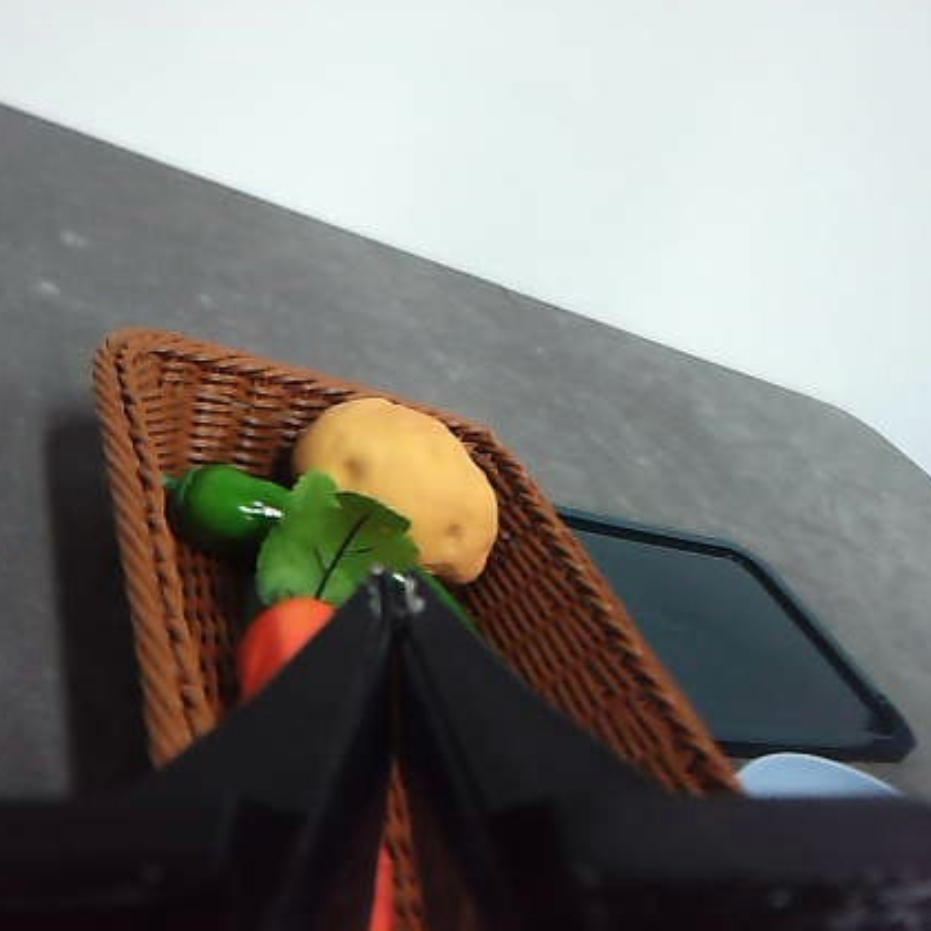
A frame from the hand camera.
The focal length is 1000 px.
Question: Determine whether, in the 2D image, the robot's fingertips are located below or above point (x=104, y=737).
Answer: The robot's fingertips appear above point (x=104, y=737) in the 2D image.

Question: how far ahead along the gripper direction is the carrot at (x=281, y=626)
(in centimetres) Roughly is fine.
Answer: Approx. 14 centimetres.

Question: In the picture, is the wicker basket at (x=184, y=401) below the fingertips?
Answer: No.

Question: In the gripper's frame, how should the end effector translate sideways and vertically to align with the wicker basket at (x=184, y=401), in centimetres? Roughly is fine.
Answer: You'd move 8 centimetres left and 7 centimetres down.

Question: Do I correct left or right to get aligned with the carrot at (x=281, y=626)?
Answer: That's left.

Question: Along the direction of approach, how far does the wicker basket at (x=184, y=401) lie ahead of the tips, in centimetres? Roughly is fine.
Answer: Close to 25 centimetres.

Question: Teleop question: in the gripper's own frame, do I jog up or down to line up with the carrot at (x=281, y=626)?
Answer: Go down.

